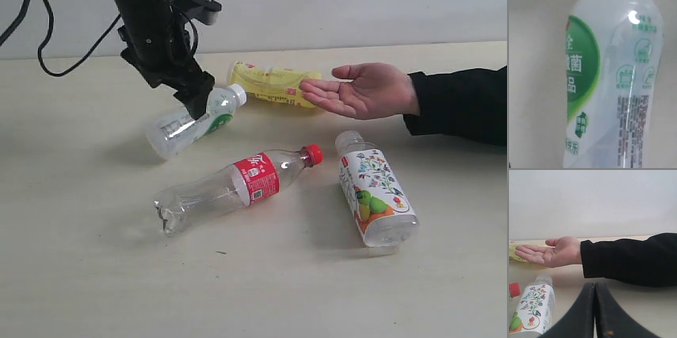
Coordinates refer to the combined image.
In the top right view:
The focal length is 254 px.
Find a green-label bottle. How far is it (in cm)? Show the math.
Position in the image: (608, 119)
Edges: (567, 114), (648, 117)
Apparent span = √((648 - 567)² + (117 - 114)²) = 81 px
Actual span ≈ 5.1 cm
Depth = focal length · actual span / apparent span = 254 · 5.1 / 81 = 16.0 cm
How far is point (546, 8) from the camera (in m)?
0.204
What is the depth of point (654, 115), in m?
0.209
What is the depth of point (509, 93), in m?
0.218
